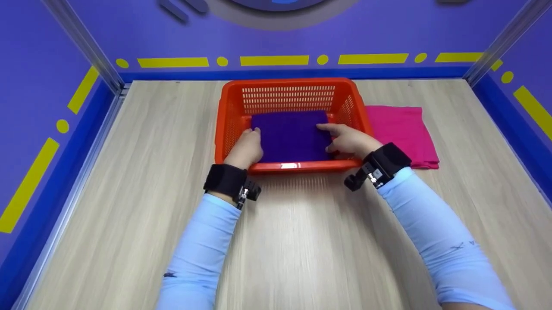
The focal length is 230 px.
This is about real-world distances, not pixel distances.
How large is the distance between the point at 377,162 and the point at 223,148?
0.308 meters

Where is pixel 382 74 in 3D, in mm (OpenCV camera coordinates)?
(375, -261, 781)

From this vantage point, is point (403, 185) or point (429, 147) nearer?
point (403, 185)

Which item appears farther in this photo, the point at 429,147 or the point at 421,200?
the point at 429,147

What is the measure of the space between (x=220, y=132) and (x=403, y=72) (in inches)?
25.85

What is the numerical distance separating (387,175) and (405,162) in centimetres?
3.7

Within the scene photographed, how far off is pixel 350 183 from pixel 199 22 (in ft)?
1.885

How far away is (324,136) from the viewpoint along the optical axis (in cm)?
56.3

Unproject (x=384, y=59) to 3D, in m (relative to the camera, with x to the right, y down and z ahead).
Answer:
(0.357, -0.294, 0.730)

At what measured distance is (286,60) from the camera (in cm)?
72.6

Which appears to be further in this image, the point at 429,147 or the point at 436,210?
the point at 429,147

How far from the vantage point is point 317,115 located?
0.599 metres

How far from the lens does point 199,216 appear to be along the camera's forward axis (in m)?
0.374

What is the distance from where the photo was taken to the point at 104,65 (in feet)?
2.331

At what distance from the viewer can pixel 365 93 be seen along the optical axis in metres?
0.734

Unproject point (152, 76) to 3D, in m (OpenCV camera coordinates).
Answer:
(-0.403, -0.249, 0.764)

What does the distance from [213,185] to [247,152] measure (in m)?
0.088

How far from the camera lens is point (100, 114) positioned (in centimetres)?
74.0

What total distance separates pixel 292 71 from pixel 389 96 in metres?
0.320

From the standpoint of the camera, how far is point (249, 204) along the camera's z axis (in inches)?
21.04

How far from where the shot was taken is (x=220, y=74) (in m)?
0.762
